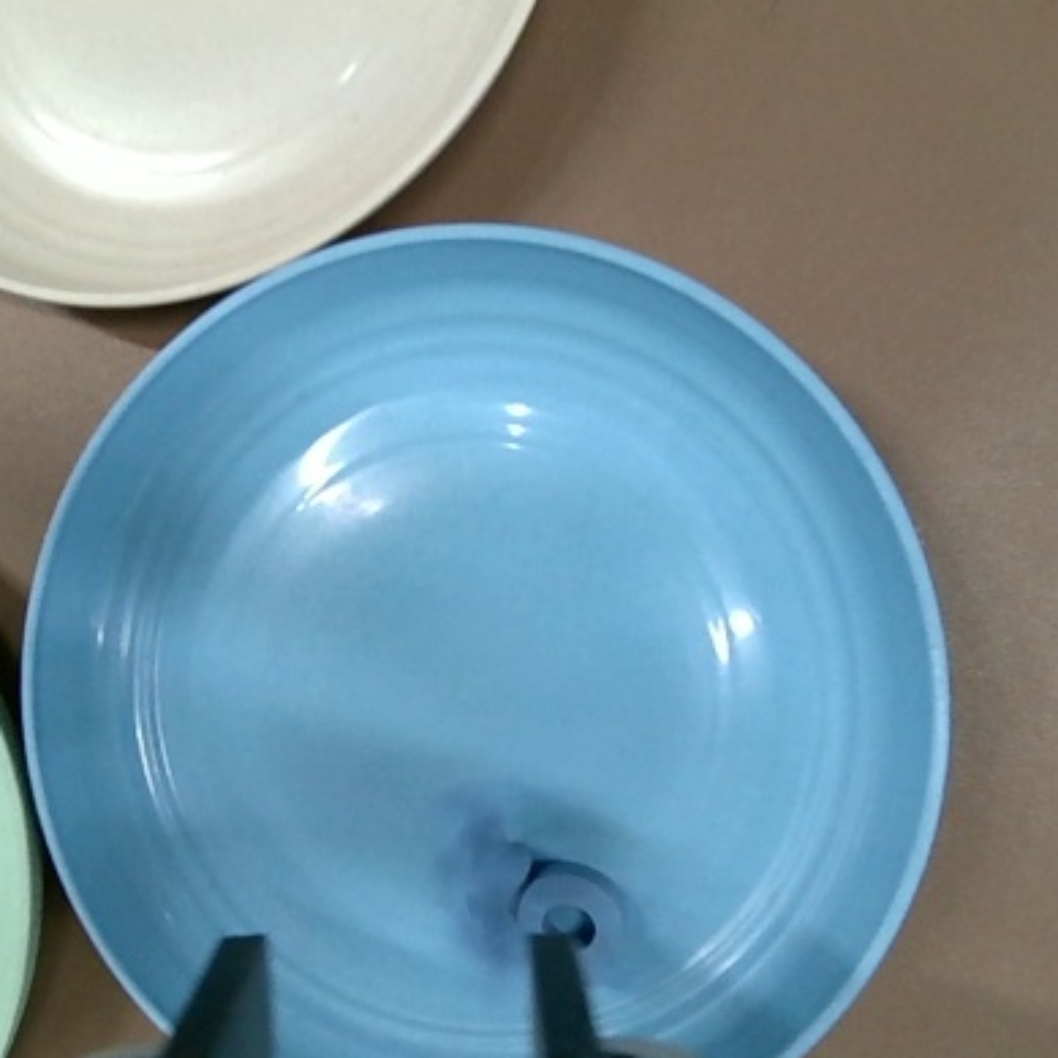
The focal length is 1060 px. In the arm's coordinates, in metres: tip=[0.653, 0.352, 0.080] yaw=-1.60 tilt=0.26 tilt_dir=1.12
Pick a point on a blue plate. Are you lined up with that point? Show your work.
Blue plate: pixel (732, 490)
Where the gripper would land: (492, 867)
Offset right in the picture ≈ 0.053 m
Offset up in the picture ≈ 0.082 m
Picture right, in the arm's axes = (cos(yaw), sin(yaw)) = (cos(-1.60), sin(-1.60)) = (-0.029, -1.000)
Picture up, in the arm's axes = (-sin(yaw), cos(yaw)) = (1.000, -0.029)
Move = offset right × picture right + offset up × picture up = 0.053 × (-0.029, -1.000) + 0.082 × (1.000, -0.029) = (0.080, -0.055) m
Goal = tip + move = (0.653, 0.352) + (0.080, -0.055) = (0.733, 0.297) m
Distance to move = √(0.080² + (-0.055)²) = 0.097 m
Lined up (within 0.02 m)? 0.097 ≥ 0.02, so no
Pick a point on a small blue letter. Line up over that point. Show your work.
Small blue letter: pixel (564, 904)
Where the gripper would land: (492, 867)
Offset right in the picture ≈ 0.016 m
Offset up in the picture ≈ -0.007 m
Picture right, in the arm's axes = (cos(yaw), sin(yaw)) = (cos(-1.60), sin(-1.60)) = (-0.029, -1.000)
Picture up, in the arm's axes = (-sin(yaw), cos(yaw)) = (1.000, -0.029)
Move = offset right × picture right + offset up × picture up = 0.016 × (-0.029, -1.000) + (-0.007) × (1.000, -0.029) = (-0.007, -0.016) m
Goal = tip + move = (0.653, 0.352) + (-0.007, -0.016) = (0.646, 0.336) m
Distance to move = √((-0.007)² + (-0.016)²) = 0.017 m
Lined up before the move (within 0.02 m)? 0.017 < 0.02, so yes
